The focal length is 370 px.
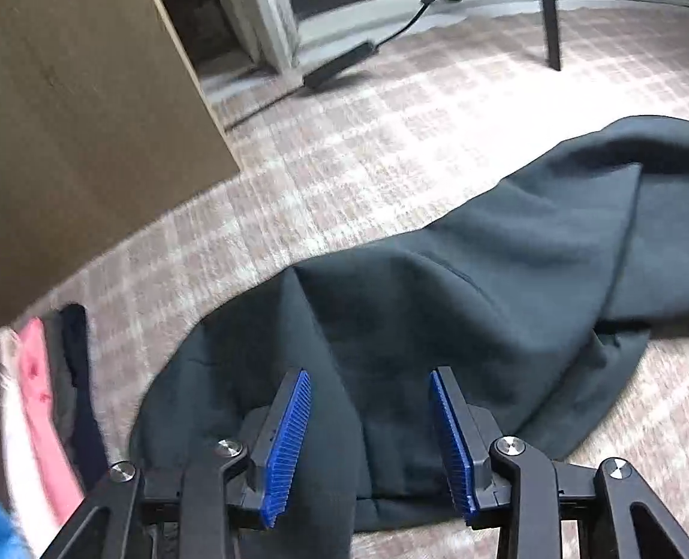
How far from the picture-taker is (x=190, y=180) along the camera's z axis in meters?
0.26

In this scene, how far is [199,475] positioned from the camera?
0.215ft

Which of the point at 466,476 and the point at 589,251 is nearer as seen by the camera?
the point at 466,476

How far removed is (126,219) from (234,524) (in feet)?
0.88

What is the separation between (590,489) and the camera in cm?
5.8

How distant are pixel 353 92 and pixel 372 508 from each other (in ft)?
0.96

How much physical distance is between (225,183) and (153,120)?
7.4 cm

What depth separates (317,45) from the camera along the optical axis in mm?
313

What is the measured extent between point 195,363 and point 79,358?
4.36 inches

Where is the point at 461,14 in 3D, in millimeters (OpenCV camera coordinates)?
(121, -290, 313)

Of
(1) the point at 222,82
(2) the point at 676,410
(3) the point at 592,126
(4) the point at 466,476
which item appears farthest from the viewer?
(1) the point at 222,82

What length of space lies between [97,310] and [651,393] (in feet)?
1.27

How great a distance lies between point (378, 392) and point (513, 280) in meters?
0.09

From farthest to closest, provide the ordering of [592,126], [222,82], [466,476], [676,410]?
[222,82] > [592,126] > [676,410] > [466,476]

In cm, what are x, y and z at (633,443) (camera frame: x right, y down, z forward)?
(16.3, 9.5, 14.8)

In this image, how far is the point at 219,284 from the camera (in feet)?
0.75

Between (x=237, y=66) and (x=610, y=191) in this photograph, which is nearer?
(x=610, y=191)

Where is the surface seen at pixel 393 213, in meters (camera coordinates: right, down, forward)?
(0.030, -0.041, 0.227)

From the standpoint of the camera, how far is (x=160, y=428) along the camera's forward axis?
185 mm

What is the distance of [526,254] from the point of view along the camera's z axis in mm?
186

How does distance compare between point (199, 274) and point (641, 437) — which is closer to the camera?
point (641, 437)

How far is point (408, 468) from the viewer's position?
16.1 cm

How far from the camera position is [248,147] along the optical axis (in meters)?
0.27
